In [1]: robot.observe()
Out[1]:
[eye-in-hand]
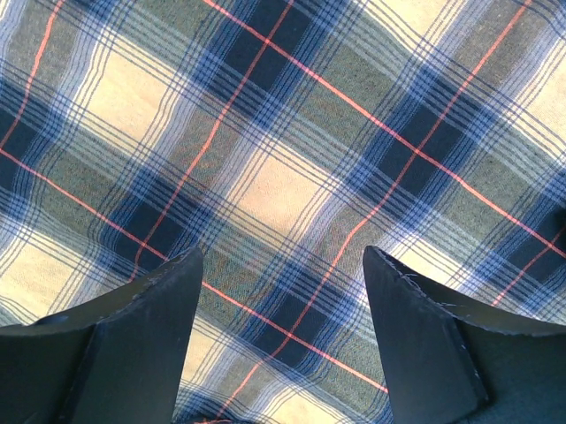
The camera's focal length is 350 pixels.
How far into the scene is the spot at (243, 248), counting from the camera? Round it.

8 in.

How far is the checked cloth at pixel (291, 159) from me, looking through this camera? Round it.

8 in.

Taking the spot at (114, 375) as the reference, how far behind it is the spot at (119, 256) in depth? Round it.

5 in.

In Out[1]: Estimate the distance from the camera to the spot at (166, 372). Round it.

4 in.

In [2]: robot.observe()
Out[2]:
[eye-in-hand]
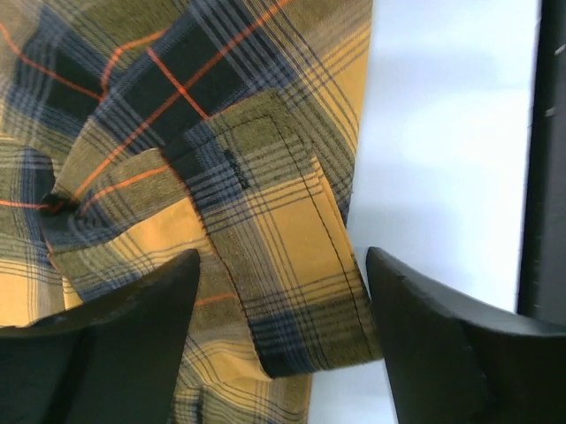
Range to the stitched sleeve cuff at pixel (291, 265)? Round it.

6 in.

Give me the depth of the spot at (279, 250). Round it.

6 in.

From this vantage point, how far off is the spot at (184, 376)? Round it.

7 in.

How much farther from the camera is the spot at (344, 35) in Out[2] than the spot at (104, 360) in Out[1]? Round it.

3 in.

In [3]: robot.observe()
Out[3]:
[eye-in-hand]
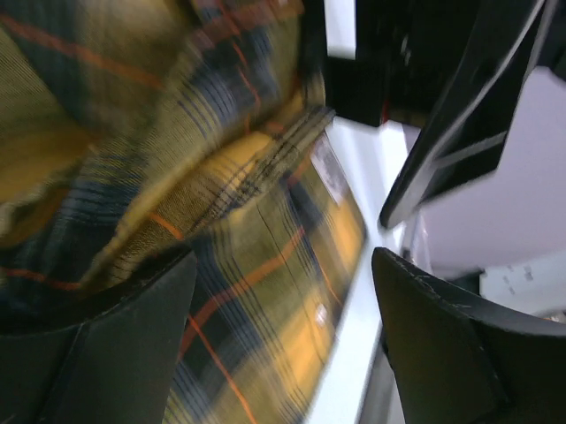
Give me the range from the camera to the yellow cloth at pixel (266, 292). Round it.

7 in.

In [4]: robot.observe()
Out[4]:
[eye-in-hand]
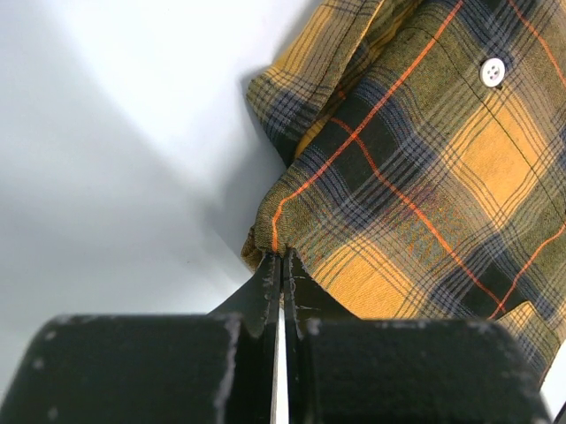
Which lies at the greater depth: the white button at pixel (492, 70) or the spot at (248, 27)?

The white button at pixel (492, 70).

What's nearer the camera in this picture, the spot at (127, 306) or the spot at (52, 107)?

The spot at (52, 107).

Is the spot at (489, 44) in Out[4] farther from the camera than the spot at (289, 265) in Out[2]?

Yes.

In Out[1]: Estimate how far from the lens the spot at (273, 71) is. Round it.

7 in.

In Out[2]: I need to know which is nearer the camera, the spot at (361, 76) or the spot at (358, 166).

The spot at (361, 76).

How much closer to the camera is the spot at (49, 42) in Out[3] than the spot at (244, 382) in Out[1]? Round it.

5 in.

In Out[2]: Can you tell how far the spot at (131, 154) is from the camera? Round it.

7 in.

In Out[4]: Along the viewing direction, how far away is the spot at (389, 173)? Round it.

7 in.

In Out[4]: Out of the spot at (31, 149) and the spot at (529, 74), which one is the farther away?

The spot at (529, 74).

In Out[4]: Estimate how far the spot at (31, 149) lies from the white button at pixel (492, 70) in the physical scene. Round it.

8 in.

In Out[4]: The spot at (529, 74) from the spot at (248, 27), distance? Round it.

6 in.

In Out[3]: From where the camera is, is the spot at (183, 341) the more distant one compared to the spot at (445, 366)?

Yes.

